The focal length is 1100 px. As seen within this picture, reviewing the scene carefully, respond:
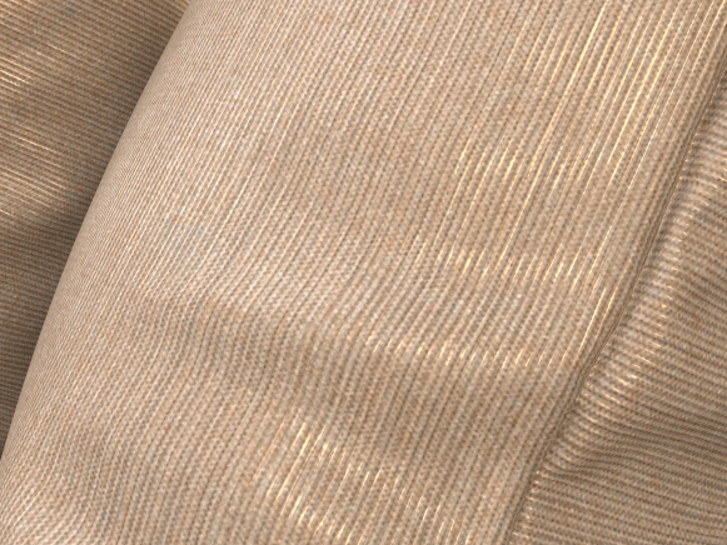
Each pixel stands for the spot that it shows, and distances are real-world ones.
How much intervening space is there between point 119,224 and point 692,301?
7.1 inches

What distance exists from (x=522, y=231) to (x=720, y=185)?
56mm

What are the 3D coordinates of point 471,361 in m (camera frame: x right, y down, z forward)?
(0.03, 0.02, 0.29)

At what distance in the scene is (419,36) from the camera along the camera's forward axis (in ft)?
1.03

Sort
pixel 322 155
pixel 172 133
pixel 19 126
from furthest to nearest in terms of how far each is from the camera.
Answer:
pixel 19 126
pixel 172 133
pixel 322 155

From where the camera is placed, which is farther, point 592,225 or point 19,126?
point 19,126

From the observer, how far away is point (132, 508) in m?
0.31

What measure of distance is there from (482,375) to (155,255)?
0.11 metres

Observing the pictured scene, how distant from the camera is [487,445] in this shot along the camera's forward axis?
292 mm

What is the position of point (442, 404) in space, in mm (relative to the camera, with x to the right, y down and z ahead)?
(21, 35, 290)

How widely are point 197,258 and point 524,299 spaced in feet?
0.32

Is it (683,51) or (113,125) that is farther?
(113,125)

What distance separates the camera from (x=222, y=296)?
0.31 metres

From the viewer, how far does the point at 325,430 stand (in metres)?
0.30

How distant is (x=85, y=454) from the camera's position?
32 centimetres

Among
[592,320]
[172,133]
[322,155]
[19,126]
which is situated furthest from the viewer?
[19,126]

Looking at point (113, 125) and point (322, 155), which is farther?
point (113, 125)

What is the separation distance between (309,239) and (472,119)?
6 cm

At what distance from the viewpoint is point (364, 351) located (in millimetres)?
294

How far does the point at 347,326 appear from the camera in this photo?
30 cm

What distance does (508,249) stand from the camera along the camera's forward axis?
30 cm

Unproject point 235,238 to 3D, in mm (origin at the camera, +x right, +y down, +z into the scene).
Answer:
(-36, -10, 323)

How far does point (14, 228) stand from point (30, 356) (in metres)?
0.07
